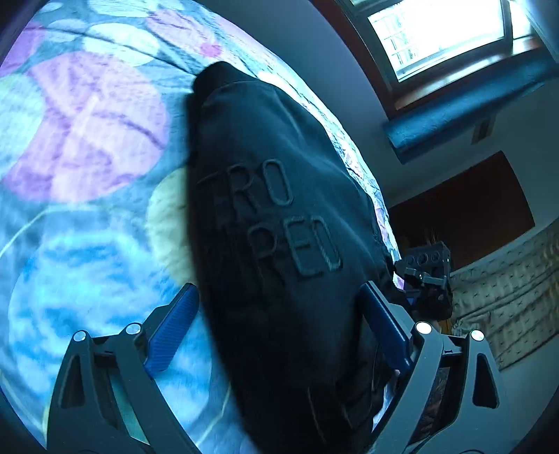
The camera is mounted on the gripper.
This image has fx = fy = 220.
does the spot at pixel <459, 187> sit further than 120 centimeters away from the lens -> yes
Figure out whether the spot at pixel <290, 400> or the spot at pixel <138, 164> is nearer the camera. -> spot at pixel <290, 400>
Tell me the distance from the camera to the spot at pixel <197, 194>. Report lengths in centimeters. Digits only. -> 12.4
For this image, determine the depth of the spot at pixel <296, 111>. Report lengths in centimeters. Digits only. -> 17.1
